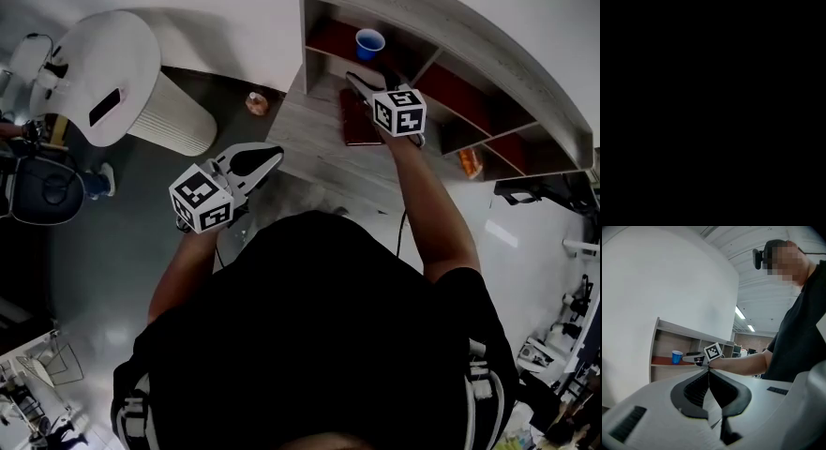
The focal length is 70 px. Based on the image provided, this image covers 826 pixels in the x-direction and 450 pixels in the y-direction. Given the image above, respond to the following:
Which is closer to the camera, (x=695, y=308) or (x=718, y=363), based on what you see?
(x=718, y=363)

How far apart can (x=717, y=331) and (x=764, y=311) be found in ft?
9.119

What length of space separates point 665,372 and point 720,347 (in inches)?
22.85

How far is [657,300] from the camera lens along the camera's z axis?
1.088 feet

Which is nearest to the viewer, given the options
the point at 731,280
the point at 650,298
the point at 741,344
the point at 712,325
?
the point at 650,298

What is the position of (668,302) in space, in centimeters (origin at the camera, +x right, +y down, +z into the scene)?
(-33.4, -26.6, 39.1)

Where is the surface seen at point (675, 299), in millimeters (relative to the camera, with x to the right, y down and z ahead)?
(-296, -303, 424)

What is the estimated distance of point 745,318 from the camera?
2642mm

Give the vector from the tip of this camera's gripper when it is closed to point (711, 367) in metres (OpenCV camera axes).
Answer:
(-0.011, 0.096, 0.204)

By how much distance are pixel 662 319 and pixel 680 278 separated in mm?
392

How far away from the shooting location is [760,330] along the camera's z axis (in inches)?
179.12

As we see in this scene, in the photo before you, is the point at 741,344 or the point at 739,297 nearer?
the point at 739,297

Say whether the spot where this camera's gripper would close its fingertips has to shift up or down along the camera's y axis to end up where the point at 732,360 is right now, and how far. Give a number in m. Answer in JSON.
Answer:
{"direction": "down", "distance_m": 0.058}

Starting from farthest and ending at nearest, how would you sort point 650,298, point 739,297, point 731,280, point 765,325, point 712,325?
1. point 765,325
2. point 739,297
3. point 731,280
4. point 712,325
5. point 650,298

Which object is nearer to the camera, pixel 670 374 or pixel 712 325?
pixel 670 374

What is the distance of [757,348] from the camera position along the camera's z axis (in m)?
4.694

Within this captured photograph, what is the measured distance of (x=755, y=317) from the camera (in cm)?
302.8

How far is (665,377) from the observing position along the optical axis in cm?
42.3

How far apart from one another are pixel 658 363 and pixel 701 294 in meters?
0.697

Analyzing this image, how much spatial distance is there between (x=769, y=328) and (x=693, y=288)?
5.116 metres

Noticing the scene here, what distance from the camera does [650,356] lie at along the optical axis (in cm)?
25.8

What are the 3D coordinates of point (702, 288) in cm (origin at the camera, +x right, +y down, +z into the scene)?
(-11.1, -50.8, 57.7)

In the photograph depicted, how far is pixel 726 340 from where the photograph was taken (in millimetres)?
983

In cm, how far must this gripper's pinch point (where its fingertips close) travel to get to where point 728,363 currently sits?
21.8

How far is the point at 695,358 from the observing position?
0.298 metres

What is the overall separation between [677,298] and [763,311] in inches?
123.81

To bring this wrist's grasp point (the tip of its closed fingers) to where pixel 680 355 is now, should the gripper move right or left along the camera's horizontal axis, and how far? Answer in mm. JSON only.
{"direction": "left", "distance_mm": 218}
